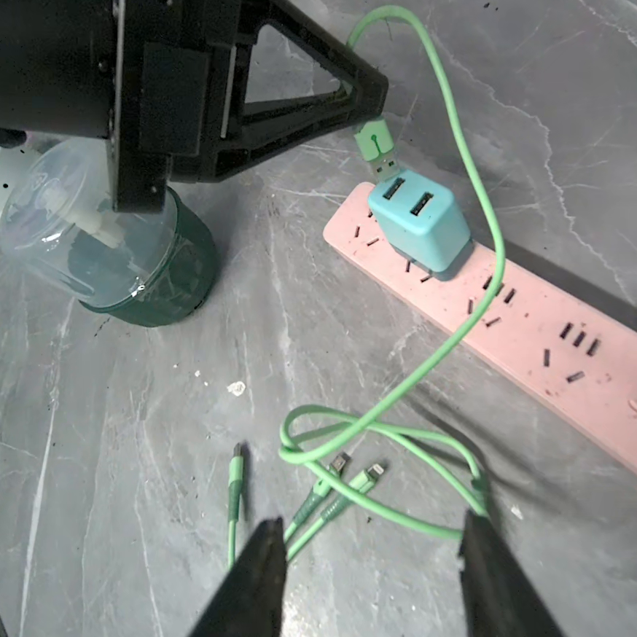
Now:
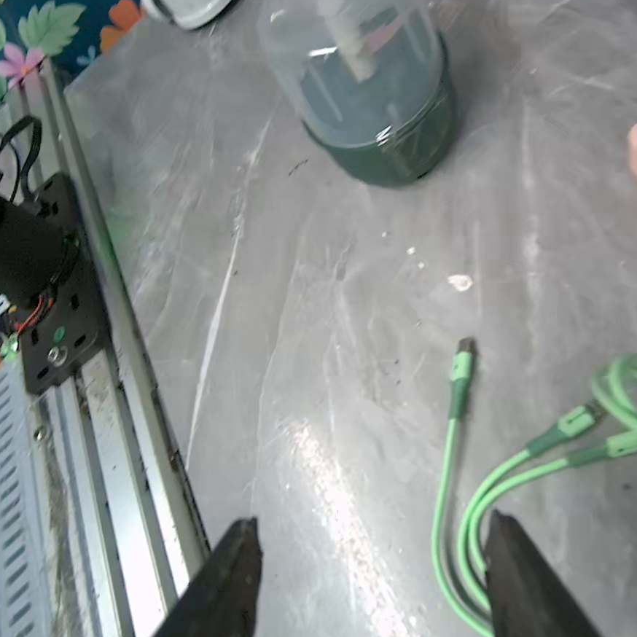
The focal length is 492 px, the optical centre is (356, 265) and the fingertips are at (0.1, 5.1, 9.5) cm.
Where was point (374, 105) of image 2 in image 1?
[114, 267]
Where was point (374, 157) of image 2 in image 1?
[139, 306]
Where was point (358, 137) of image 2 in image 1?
[115, 296]
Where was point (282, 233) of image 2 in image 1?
[92, 393]
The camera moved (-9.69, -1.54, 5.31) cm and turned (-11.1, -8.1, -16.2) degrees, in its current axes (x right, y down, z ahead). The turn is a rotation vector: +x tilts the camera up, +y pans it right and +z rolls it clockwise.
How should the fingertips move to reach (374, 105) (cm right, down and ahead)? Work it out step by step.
In image 1: (114, 267)
Lens distortion: small
Without the rotation = (114, 267) rotated by (11.1, 8.1, 16.2) degrees = (211, 117)
Parallax in x = 211 - 374 = -163 px
Pixels from centre = 211 - 356 = -145 px
Depth = (focal length * move right - pixels from centre * move ahead) / parallax = (492 * (-9.69) - (-145) * 5.31) / (-163) = (-4767.48 - (-769.95)) / (-163) = -3997.53 / (-163) = 24.5 cm
Right of the camera: about 0.9 cm
Down from the camera: about -7.4 cm
Offset = (right, down, depth) - fingertips = (0.9, -7.4, 24.5) - (0.1, 5.1, 9.5) = (0.8, -12.5, 15.0) cm
Would the fingertips close on that exact spot? no
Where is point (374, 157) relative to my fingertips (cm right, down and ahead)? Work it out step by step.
In image 1: (139, 306)
Lens distortion: small
Without the rotation = (139, 306) rotated by (11.1, 8.1, 16.2) degrees = (225, 161)
Parallax in x = 225 - 374 = -149 px
Pixels from centre = 225 - 356 = -131 px
Depth = (focal length * move right - pixels from centre * move ahead) / parallax = (492 * (-9.69) - (-131) * 5.31) / (-149) = (-4767.48 - (-695.61)) / (-149) = -4071.87 / (-149) = 27.3 cm
Right of the camera: about 1.0 cm
Down from the camera: about -5.6 cm
Offset = (right, down, depth) - fingertips = (1.0, -5.6, 27.3) - (0.1, 5.1, 9.5) = (0.9, -10.7, 17.8) cm
Would the fingertips close on that exact spot? no
